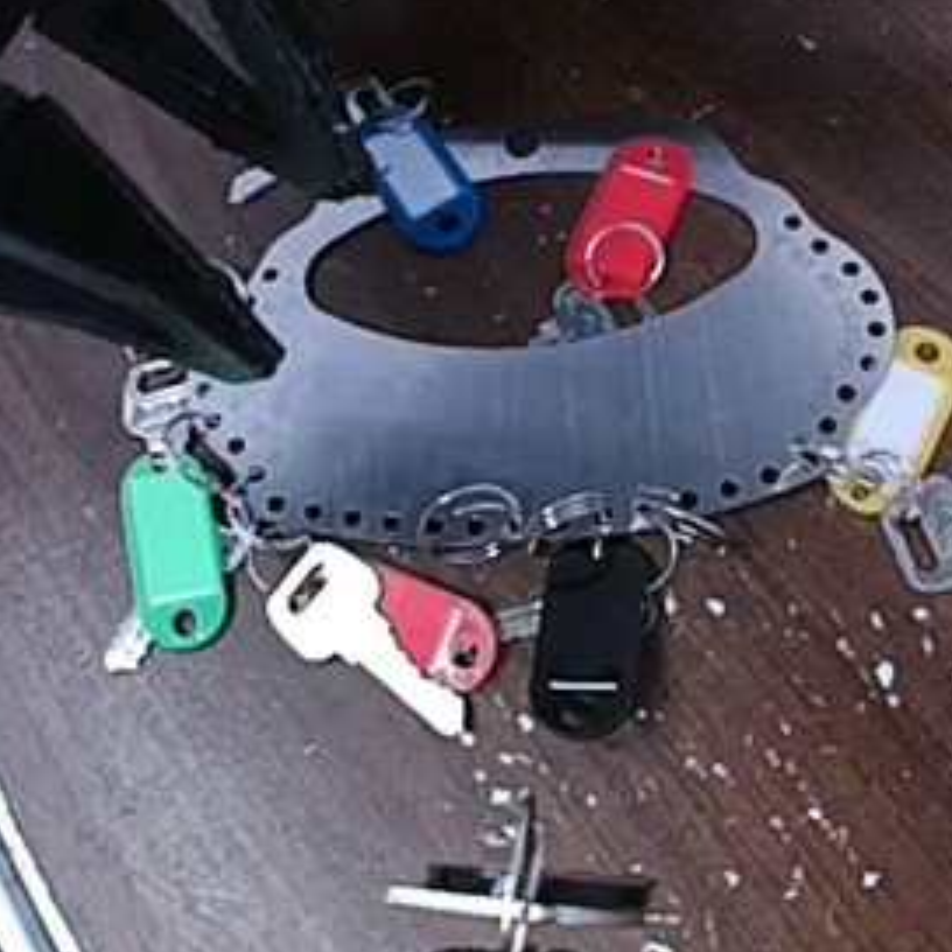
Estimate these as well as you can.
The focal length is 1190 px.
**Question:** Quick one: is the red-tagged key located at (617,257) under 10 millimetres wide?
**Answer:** No

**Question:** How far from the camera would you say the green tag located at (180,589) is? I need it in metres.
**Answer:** 0.269 metres

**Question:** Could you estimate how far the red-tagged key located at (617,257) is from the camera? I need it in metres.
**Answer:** 0.290 metres

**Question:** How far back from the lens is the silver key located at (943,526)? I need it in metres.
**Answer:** 0.249 metres

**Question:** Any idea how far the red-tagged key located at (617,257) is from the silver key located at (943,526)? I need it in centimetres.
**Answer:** 10.1 centimetres

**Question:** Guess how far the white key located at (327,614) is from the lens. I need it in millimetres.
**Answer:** 264 millimetres

